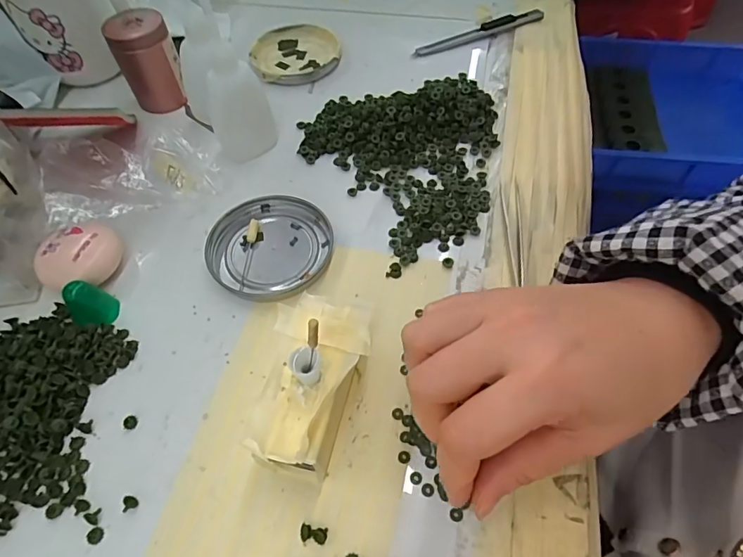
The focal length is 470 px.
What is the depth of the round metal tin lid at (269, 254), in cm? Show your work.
Opposite edges: (204, 248), (333, 248)
Actual size ≈ 8.4 cm
Apparent size = 333 - 204 = 129 px
Depth = focal length * actual size / apparent size = 470 * 8.4 / 129 = 30.6 cm
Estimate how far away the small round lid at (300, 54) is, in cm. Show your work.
Opposite edges: (249, 61), (341, 49)
Actual size ≈ 8.4 cm
Apparent size = sqrt((341 - 249)^2 + (61 - 49)^2) = 93 px
Depth = focal length * actual size / apparent size = 470 * 8.4 / 93 = 42.5 cm
